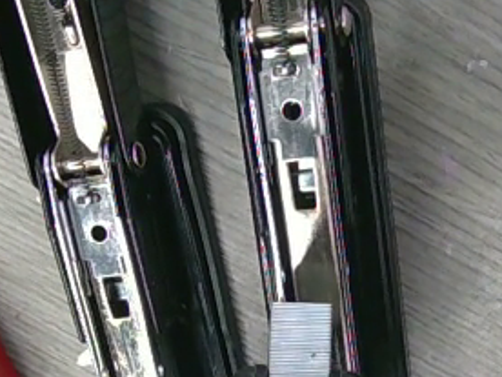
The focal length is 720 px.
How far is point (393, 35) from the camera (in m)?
0.162
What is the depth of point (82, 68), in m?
0.154
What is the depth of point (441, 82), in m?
0.165
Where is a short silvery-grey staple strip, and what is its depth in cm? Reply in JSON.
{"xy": [301, 325], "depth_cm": 14.3}
